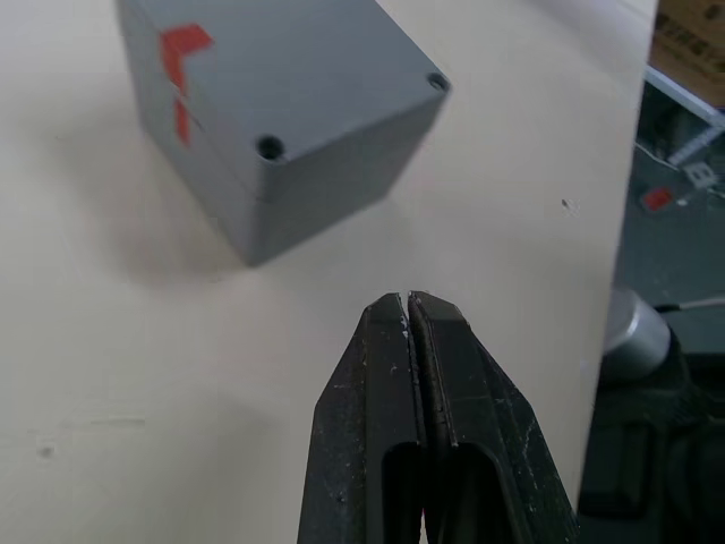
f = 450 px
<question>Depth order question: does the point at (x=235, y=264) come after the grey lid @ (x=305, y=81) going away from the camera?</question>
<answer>Yes.</answer>
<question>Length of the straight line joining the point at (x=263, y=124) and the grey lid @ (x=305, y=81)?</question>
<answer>2.1 cm.</answer>
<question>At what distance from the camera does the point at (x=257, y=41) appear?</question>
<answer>12.3 cm.</answer>
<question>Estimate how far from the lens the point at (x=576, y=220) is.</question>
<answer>22.9 cm.</answer>
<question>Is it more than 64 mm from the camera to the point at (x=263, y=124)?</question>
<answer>Yes.</answer>
